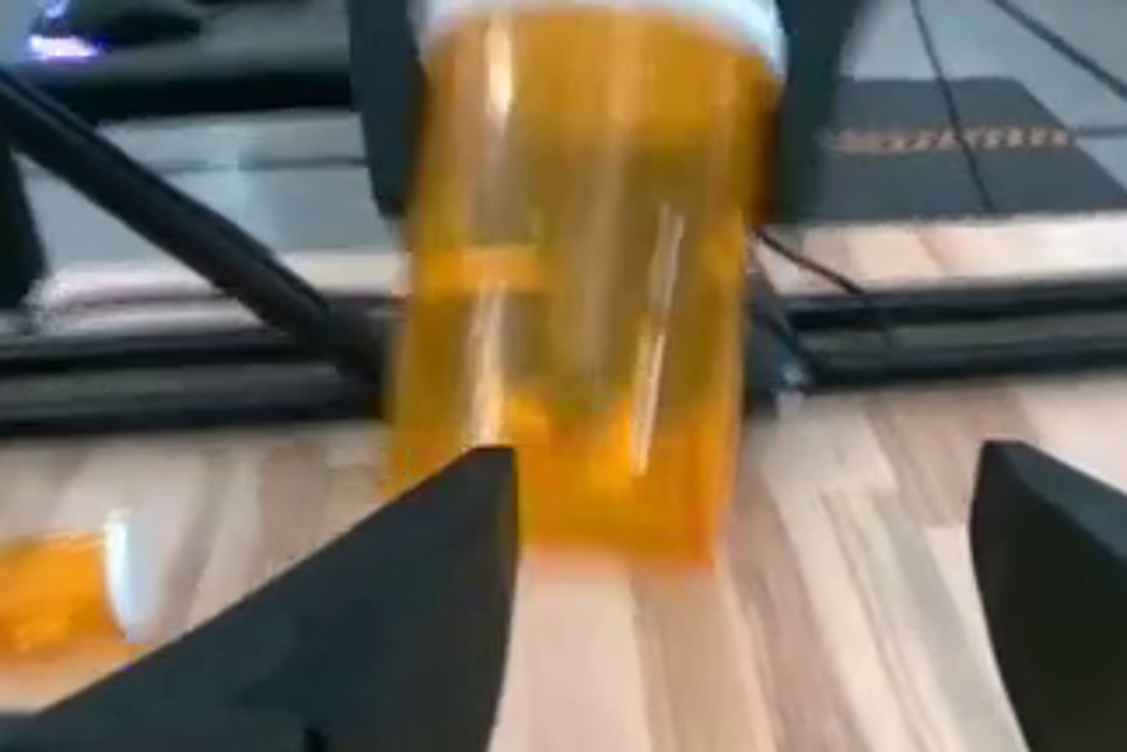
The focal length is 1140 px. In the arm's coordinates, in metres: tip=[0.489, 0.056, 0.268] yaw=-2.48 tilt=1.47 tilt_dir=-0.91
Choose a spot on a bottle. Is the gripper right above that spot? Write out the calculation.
Bottle: pixel (575, 278)
Spot straight below the gripper: below the image
Gap right in the image ≈ -0.018 m
Gap up in the image ≈ 0.021 m
Image right, in the arm's axes = (cos(yaw), sin(yaw)) = (cos(-2.48), sin(-2.48)) = (-0.789, -0.614)
Image up, in the arm's axes = (-sin(yaw), cos(yaw)) = (0.614, -0.789)
Move = gap right · image right + gap up · image up = -0.018 · (-0.789, -0.614) + 0.021 · (0.614, -0.789) = (0.027, -0.006) m
Target = tip + move = (0.489, 0.056) + (0.027, -0.006) = (0.516, 0.050) m
Distance to move = √(0.027² + (-0.006)²) = 0.028 m
Lined up (within 0.02 m)? 0.028 ≥ 0.02, so no
